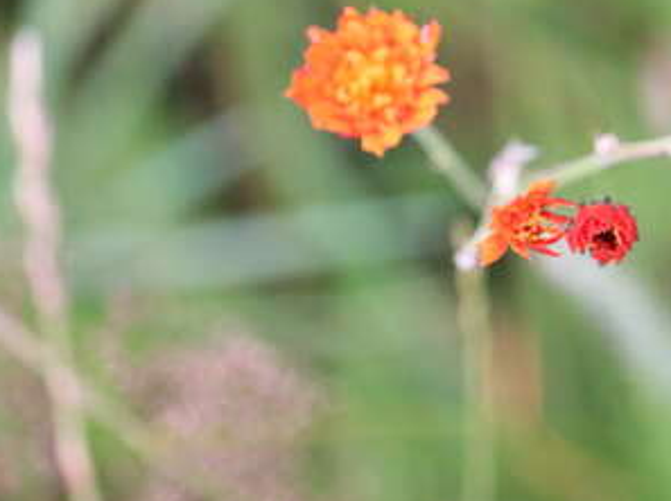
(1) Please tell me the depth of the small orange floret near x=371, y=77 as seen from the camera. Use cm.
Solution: 16.1 cm
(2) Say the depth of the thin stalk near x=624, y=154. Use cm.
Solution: 16.2 cm
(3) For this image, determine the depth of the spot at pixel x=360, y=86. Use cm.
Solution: 16.0 cm
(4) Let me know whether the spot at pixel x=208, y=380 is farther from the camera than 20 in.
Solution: no
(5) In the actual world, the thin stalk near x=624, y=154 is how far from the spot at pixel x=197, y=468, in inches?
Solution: 3.7 in
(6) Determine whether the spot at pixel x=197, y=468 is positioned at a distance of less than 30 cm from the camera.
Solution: yes
